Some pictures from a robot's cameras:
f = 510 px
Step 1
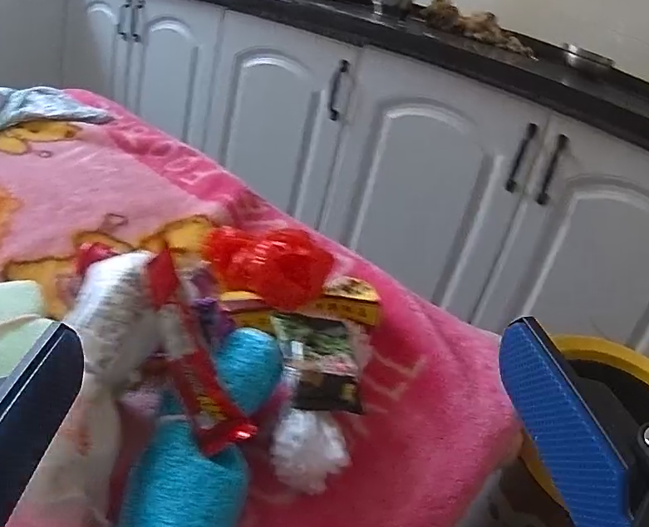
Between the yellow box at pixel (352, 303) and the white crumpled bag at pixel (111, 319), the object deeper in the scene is the yellow box.
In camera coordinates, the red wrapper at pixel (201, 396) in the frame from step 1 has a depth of 24.7 centimetres.
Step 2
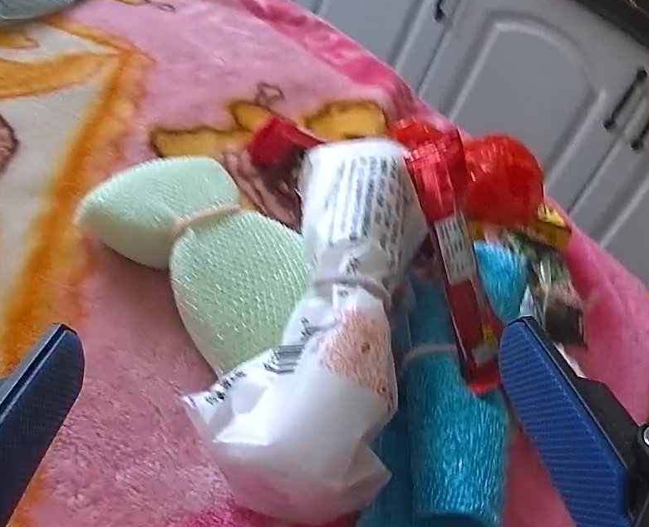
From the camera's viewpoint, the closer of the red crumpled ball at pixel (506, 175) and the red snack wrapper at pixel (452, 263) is the red snack wrapper.
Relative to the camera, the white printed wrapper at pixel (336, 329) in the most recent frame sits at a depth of 17.1 centimetres.
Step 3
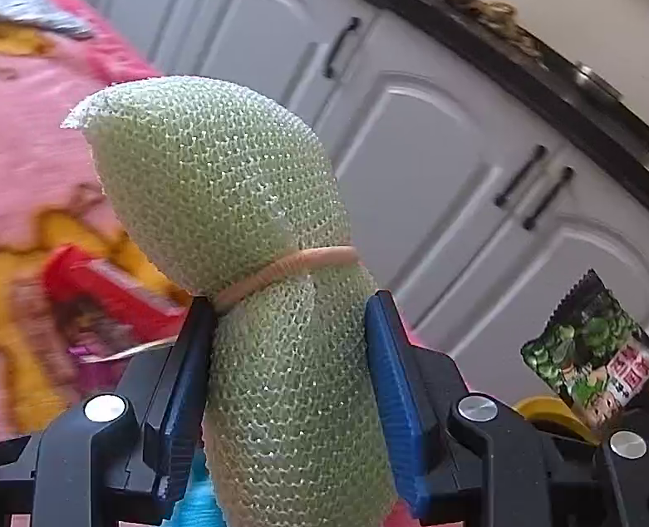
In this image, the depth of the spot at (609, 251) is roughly 75.4 centimetres.
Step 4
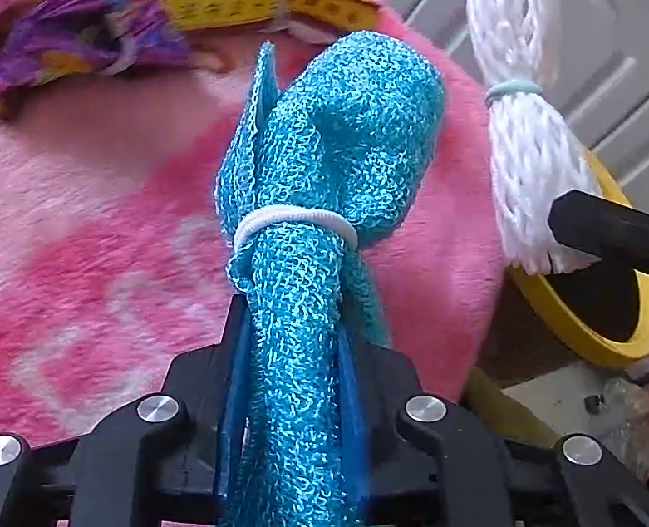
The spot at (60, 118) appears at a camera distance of 15.5 centimetres.
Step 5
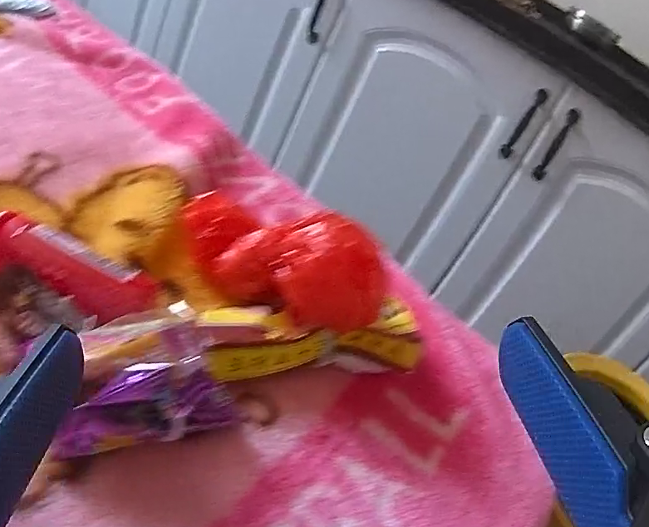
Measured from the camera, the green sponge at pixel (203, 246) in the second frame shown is 21.6 centimetres away.
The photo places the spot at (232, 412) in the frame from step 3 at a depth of 10.1 centimetres.
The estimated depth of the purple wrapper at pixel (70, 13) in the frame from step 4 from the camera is 14.0 centimetres.
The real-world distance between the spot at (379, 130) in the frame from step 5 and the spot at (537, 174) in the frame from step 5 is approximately 28.4 centimetres.
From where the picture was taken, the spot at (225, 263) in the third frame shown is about 10.5 centimetres away.
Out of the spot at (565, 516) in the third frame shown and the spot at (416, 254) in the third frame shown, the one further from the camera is the spot at (416, 254) in the third frame shown.
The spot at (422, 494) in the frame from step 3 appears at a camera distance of 7.0 centimetres.
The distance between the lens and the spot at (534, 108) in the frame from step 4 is 17.1 centimetres.
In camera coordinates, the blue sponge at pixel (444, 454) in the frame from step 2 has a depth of 18.6 centimetres.
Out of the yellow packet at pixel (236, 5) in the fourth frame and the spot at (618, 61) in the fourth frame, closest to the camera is the yellow packet at pixel (236, 5) in the fourth frame.
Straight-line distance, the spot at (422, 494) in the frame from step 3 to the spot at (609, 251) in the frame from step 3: 82.4 centimetres.
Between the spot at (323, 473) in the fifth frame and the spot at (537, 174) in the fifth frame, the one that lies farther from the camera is the spot at (537, 174) in the fifth frame.
